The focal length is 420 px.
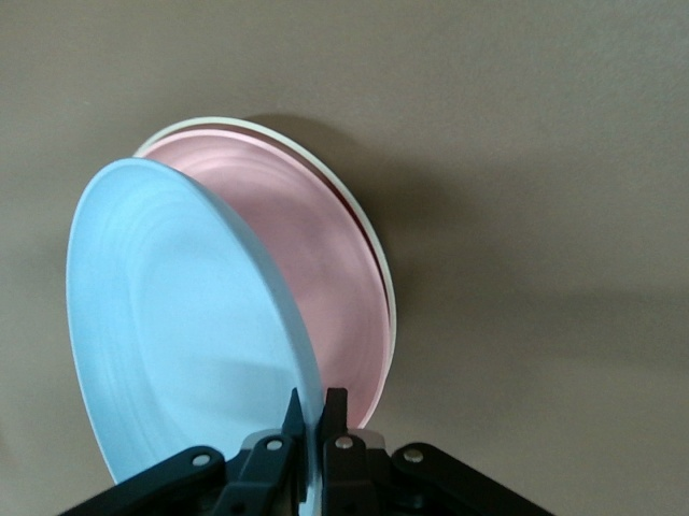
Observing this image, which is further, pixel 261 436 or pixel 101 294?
pixel 101 294

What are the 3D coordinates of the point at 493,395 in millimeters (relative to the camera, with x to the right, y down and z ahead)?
(77, 72, 219)

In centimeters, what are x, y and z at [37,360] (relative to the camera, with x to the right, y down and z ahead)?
(-30.1, 9.8, 40.0)

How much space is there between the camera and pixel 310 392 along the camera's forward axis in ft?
0.44

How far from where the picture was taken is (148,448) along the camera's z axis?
0.23 metres

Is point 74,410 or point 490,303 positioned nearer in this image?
point 490,303

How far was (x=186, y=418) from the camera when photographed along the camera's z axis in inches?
8.64

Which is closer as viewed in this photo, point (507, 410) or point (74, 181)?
point (507, 410)

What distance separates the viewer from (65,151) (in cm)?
29.7

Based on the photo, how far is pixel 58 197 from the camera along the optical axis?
315 millimetres

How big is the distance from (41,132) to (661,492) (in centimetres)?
43.9

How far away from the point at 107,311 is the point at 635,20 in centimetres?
27.7

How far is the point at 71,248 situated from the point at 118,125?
9.5cm

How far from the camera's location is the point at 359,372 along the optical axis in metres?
0.21

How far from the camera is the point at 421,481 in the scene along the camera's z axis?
0.10 meters

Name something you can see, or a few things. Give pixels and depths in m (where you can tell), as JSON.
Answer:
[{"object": "beige plate", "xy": [215, 122]}, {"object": "light blue plate", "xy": [172, 323], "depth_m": 0.214}, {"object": "pink plate", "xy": [323, 278], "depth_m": 0.214}]

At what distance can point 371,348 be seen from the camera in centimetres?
21.0

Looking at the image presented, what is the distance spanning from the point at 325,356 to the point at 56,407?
0.35 meters
